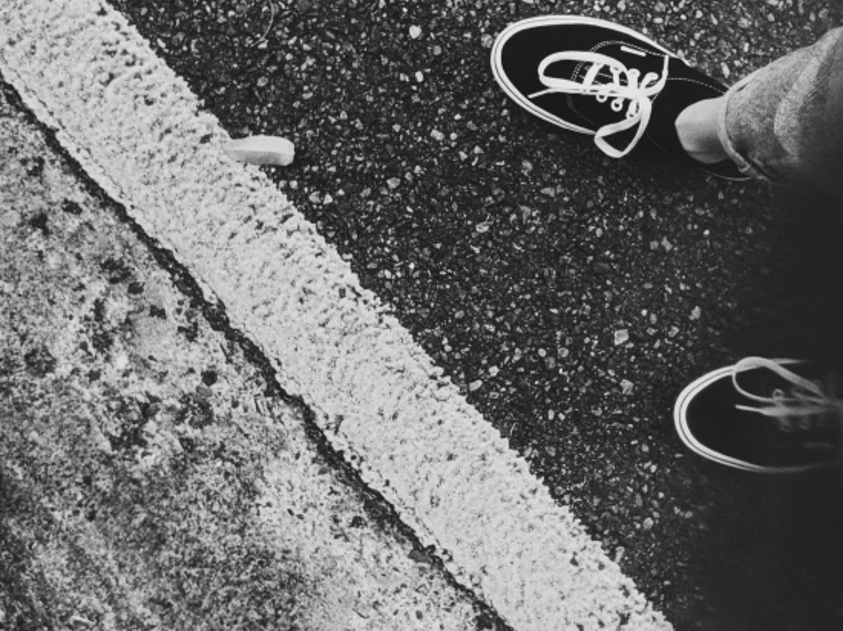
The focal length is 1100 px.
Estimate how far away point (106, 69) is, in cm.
108.9
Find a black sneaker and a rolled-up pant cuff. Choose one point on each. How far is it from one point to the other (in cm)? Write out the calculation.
Black sneaker: pixel (601, 83), depth ≈ 114.3 cm
Rolled-up pant cuff: pixel (777, 112), depth ≈ 95.7 cm
Gap in the image plane ≈ 15.5 cm
Depth gap = 114.3 - 95.7 = 18.6 cm
Distance = sqrt(gap in the image plane^2 + depth gap^2) = sqrt(15.5^2 + 18.6^2) = 24.2 cm
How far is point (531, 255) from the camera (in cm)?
112.0
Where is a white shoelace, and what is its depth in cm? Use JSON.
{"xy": [811, 409], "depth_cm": 107.6}
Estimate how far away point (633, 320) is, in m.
1.122
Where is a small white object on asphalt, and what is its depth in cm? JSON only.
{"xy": [261, 150], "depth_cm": 108.7}
